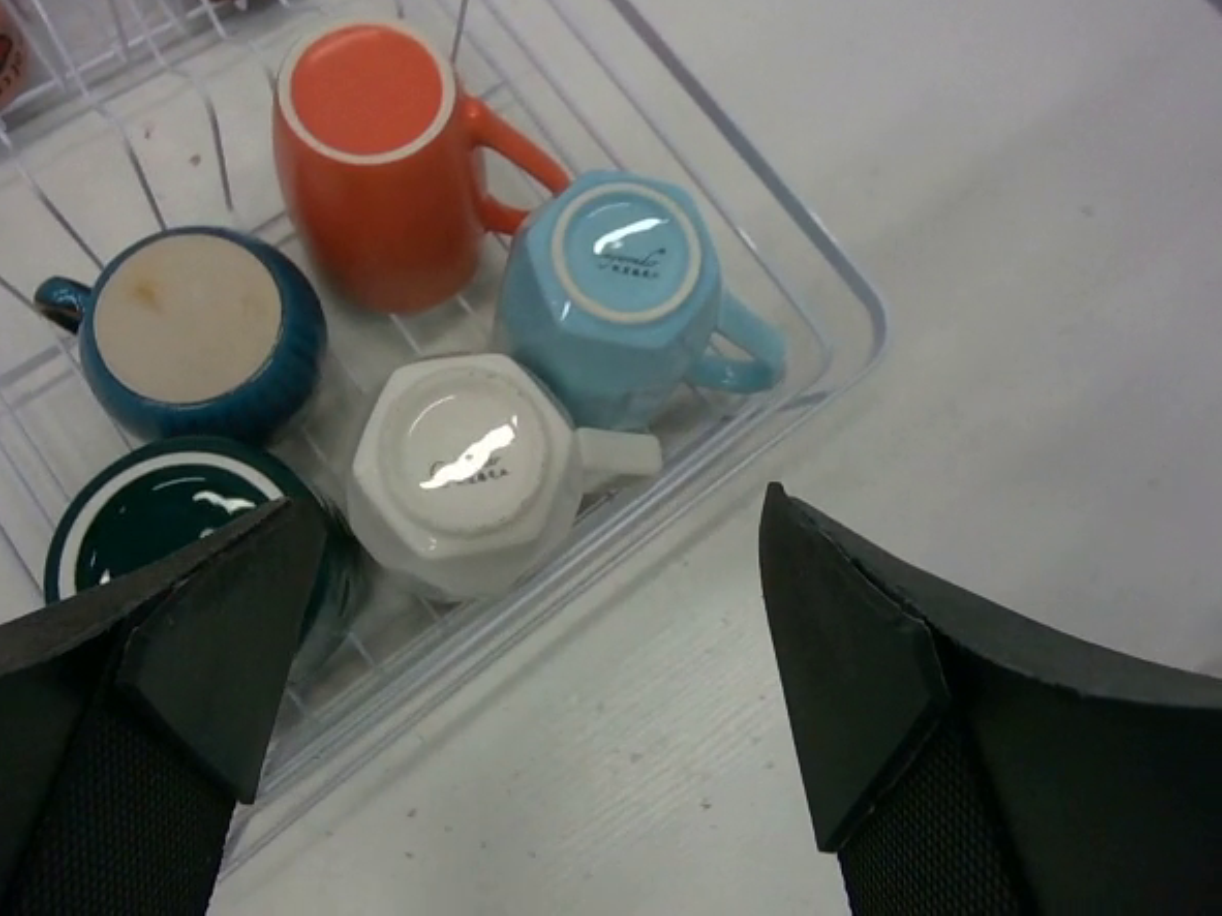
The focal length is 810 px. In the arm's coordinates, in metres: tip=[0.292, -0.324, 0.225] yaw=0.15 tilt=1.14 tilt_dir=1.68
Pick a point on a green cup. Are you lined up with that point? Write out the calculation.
Green cup: at (176, 491)
Going straight down, the gripper lands at: (504, 626)
Error right in the picture ≈ -0.101 m
Error up in the picture ≈ 0.033 m
Picture right, in the arm's axes = (cos(yaw), sin(yaw)) = (cos(0.15), sin(0.15)) = (0.989, 0.149)
Picture up, in the arm's axes = (-sin(yaw), cos(yaw)) = (-0.149, 0.989)
Move = error right × picture right + error up × picture up = -0.101 × (0.989, 0.149) + 0.033 × (-0.149, 0.989) = (-0.105, 0.018) m
Target = tip + move = (0.292, -0.324) + (-0.105, 0.018) = (0.187, -0.306) m
Distance to move = √((-0.105)² + 0.018²) = 0.107 m
Lined up (within 0.02 m)? 0.107 ≥ 0.02, so no
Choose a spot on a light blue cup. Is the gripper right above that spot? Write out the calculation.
Light blue cup: at (613, 304)
Going straight down, the gripper lands at: (504, 626)
Error right in the picture ≈ 0.028 m
Error up in the picture ≈ 0.087 m
Picture right, in the arm's axes = (cos(yaw), sin(yaw)) = (cos(0.15), sin(0.15)) = (0.989, 0.149)
Picture up, in the arm's axes = (-sin(yaw), cos(yaw)) = (-0.149, 0.989)
Move = error right × picture right + error up × picture up = 0.028 × (0.989, 0.149) + 0.087 × (-0.149, 0.989) = (0.015, 0.090) m
Target = tip + move = (0.292, -0.324) + (0.015, 0.090) = (0.307, -0.234) m
Distance to move = √(0.015² + 0.090²) = 0.091 m
Lined up (within 0.02 m)? 0.091 ≥ 0.02, so no
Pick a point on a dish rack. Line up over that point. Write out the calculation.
Dish rack: at (139, 129)
Going straight down, the gripper lands at: (504, 626)
Error right in the picture ≈ -0.181 m
Error up in the picture ≈ 0.230 m
Picture right, in the arm's axes = (cos(yaw), sin(yaw)) = (cos(0.15), sin(0.15)) = (0.989, 0.149)
Picture up, in the arm's axes = (-sin(yaw), cos(yaw)) = (-0.149, 0.989)
Move = error right × picture right + error up × picture up = -0.181 × (0.989, 0.149) + 0.230 × (-0.149, 0.989) = (-0.213, 0.201) m
Target = tip + move = (0.292, -0.324) + (-0.213, 0.201) = (0.079, -0.123) m
Distance to move = √((-0.213)² + 0.201²) = 0.293 m
Lined up already (within 0.02 m)? 0.293 ≥ 0.02, so no
